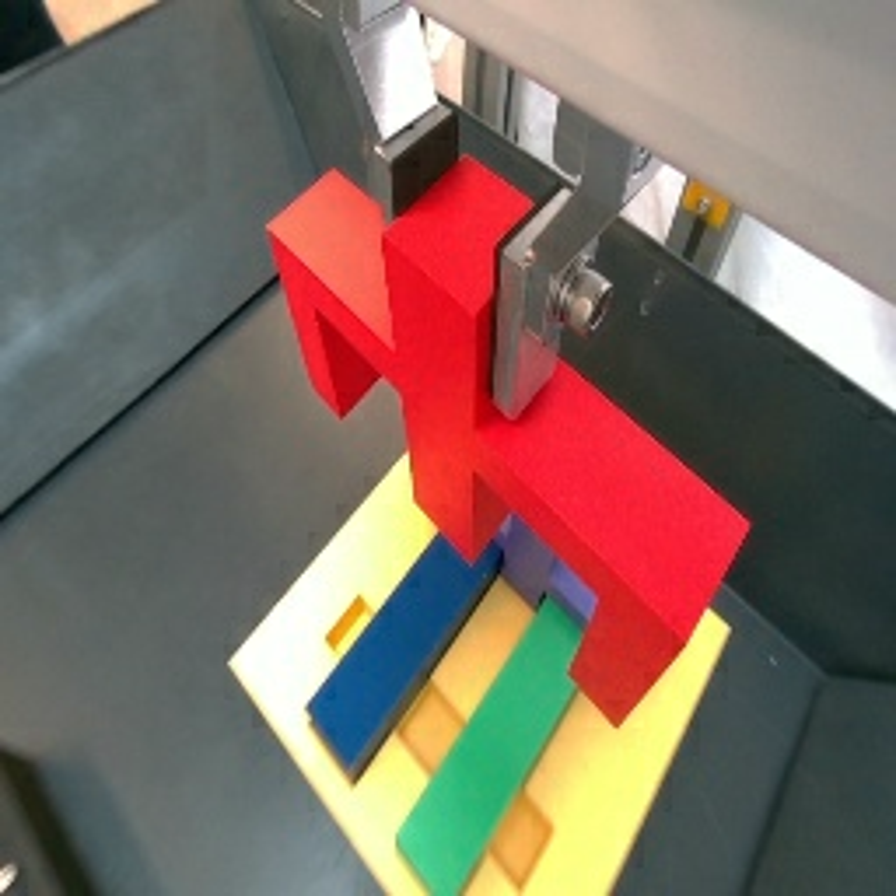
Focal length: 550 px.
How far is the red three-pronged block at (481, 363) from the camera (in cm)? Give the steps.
True size ≈ 16.0 cm
Edge pixels: (319, 180), (700, 610)
Size in pixels = √((700 − 319)² + (610 − 180)²) = 575 px
Depth = focal length × true size ÷ size in pixels = 550 × 16.0 ÷ 575 = 15.3 cm
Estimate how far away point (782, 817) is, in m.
0.348
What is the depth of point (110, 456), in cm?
46.3
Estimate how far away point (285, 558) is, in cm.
42.8
